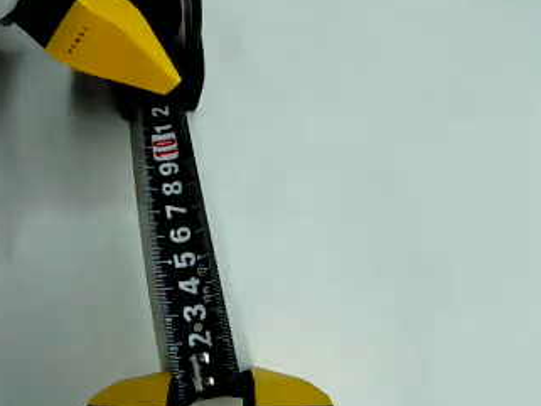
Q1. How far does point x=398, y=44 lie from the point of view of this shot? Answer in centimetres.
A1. It's 22.0 cm away.

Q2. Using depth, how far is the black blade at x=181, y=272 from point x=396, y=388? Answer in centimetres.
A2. I get 10.9 cm.

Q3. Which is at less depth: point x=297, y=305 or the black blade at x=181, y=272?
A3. The black blade at x=181, y=272 is nearer the lens.

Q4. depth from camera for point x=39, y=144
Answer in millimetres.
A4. It's about 147 mm away.

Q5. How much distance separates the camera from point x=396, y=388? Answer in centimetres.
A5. Close to 13.9 cm.

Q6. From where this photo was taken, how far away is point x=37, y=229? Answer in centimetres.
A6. Estimated at 13.3 cm.

